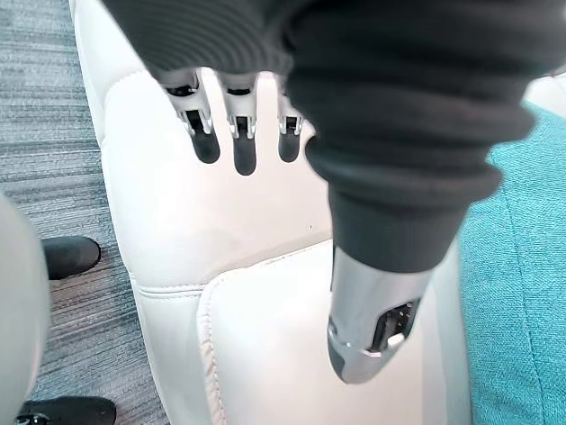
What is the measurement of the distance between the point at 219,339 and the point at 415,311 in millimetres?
163

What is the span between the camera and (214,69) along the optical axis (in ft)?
0.24

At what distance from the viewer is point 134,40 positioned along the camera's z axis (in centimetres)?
6.8

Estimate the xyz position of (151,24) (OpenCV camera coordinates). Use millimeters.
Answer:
(-29, -42, 63)

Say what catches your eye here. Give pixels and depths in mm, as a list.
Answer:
- cushion (523, 284): 198 mm

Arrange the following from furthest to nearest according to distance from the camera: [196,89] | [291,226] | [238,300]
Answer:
[291,226]
[238,300]
[196,89]

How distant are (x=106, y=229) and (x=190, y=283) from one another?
425 mm

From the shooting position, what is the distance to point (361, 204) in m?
0.06

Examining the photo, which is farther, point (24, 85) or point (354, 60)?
point (24, 85)

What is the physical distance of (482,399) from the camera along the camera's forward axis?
20.0 cm

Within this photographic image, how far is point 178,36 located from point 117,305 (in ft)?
1.96

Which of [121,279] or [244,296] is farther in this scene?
[121,279]

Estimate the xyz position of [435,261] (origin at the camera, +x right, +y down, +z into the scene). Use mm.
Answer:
(34, 11, 59)

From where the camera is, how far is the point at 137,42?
69 millimetres

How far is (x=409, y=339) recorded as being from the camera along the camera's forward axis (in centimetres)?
19.7

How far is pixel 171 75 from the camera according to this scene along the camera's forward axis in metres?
0.09

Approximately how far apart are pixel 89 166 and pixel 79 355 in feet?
1.16

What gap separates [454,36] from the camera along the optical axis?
4.5cm
